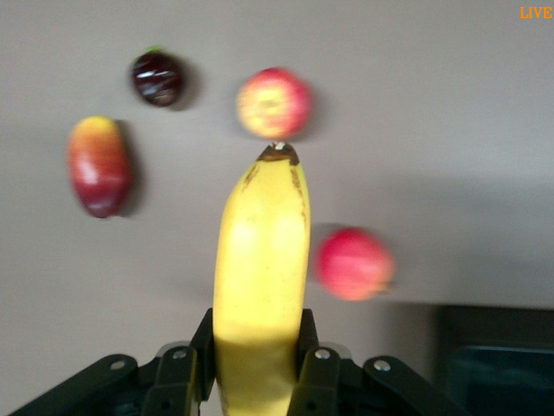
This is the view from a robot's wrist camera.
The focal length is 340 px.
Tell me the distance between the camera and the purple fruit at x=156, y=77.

35.6 cm

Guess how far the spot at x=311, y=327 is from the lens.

14.3 cm

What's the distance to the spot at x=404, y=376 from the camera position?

10.4 cm

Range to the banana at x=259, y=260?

12.1 cm

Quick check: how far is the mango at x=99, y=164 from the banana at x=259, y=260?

33.4 cm

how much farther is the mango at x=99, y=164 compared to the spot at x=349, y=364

26.1 cm

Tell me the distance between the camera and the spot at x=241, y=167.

41.0 cm

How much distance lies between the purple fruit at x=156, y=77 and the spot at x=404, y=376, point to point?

36.0 cm

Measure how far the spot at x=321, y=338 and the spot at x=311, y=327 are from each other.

31.6 cm

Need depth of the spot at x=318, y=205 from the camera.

40.5 cm

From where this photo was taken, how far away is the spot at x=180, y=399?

8.7 cm

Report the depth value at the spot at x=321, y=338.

43.4 cm

